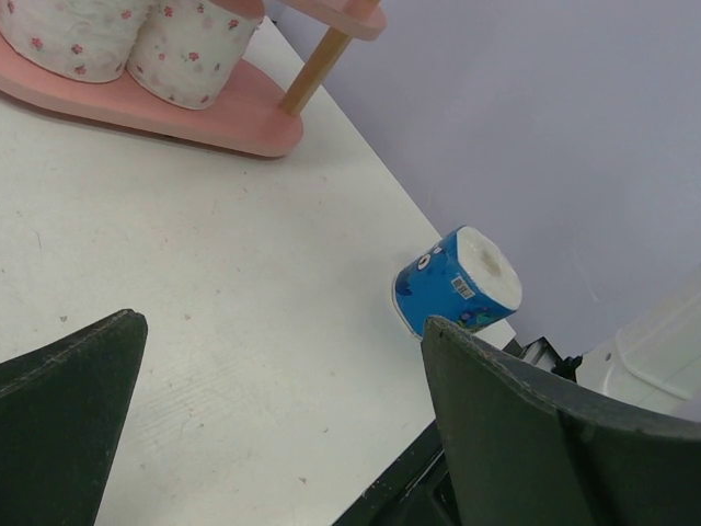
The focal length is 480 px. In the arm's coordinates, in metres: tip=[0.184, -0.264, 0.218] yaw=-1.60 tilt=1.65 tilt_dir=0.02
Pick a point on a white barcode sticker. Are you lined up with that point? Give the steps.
White barcode sticker: at (459, 284)
Going straight down, the gripper lands at: (89, 504)
Offset right in the picture ~ 0.280 m
Offset up in the picture ~ 0.245 m
Picture right, in the arm's axes = (cos(yaw), sin(yaw)) = (cos(-1.60), sin(-1.60)) = (-0.029, -1.000)
Picture up, in the arm's axes = (-sin(yaw), cos(yaw)) = (1.000, -0.029)
Move = offset right * picture right + offset up * picture up = 0.280 * (-0.029, -1.000) + 0.245 * (1.000, -0.029) = (0.237, -0.287) m
Target = tip + move = (0.184, -0.264) + (0.237, -0.287) = (0.421, -0.551) m
Length of the move = sqrt(0.237**2 + (-0.287)**2) = 0.372 m
Lined up (within 0.02 m)? 0.372 >= 0.02, so no
